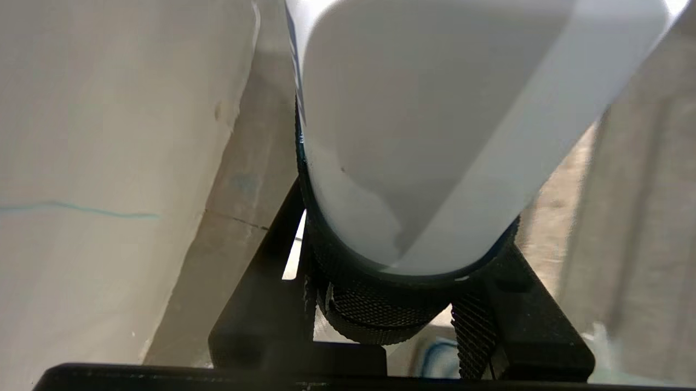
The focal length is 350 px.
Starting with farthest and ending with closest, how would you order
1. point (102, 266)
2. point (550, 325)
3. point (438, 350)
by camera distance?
point (438, 350), point (102, 266), point (550, 325)

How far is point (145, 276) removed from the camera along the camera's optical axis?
305mm

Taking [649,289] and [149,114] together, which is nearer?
[149,114]

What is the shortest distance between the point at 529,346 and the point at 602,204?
339 millimetres

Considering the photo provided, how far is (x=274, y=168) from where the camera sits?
1.231 ft

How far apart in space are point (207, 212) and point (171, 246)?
2.02 inches

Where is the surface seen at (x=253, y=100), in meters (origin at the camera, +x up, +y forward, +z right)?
(0.103, 0.382, -0.102)

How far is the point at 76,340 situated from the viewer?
24.8 centimetres

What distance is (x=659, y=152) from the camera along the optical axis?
13.78 inches

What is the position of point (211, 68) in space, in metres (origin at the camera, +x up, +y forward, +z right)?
(0.114, 0.316, -0.122)

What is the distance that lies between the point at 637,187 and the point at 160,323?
0.493 metres

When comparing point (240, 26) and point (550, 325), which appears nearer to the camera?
point (550, 325)

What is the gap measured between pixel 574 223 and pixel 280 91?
1.059ft

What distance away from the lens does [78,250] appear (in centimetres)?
22.6

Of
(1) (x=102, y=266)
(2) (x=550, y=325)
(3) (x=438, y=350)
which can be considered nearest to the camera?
(2) (x=550, y=325)

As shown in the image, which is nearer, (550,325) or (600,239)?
(550,325)

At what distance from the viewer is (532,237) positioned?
1.047 feet

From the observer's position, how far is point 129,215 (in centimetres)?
26.4

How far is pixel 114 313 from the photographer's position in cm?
28.0

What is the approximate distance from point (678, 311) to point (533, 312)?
0.409 m

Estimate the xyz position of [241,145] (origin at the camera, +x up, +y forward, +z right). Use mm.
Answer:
(53, 376, -113)

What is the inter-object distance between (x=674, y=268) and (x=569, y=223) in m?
0.134

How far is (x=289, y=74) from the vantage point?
38.7cm
